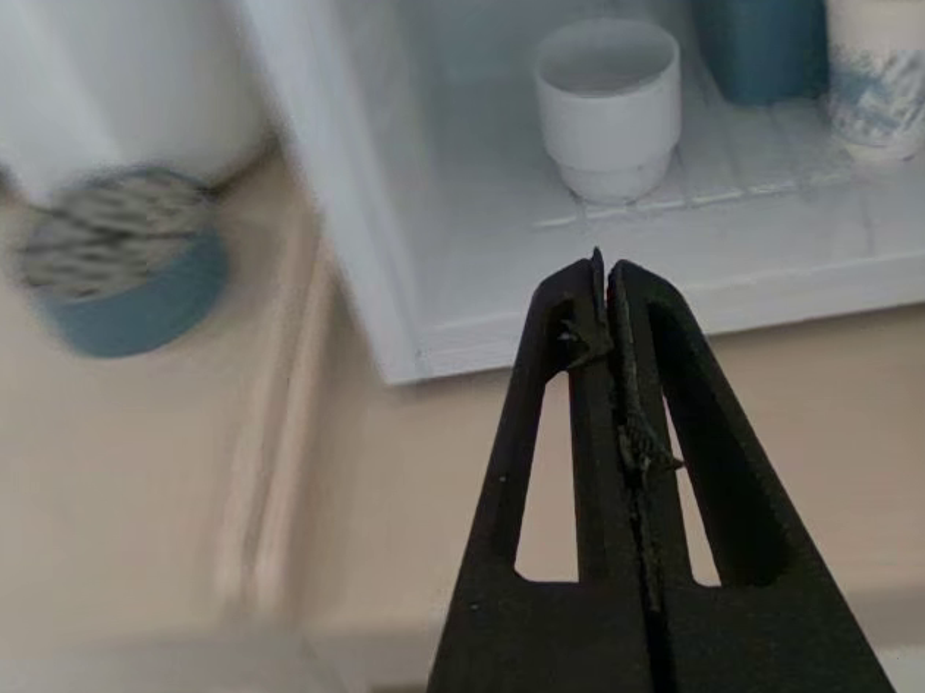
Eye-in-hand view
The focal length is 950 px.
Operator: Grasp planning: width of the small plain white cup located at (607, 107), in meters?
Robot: 0.07
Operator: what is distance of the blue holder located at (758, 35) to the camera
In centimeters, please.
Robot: 49
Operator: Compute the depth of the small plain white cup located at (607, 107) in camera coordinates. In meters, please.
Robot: 0.45
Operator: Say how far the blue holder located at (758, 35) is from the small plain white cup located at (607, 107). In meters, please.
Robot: 0.11
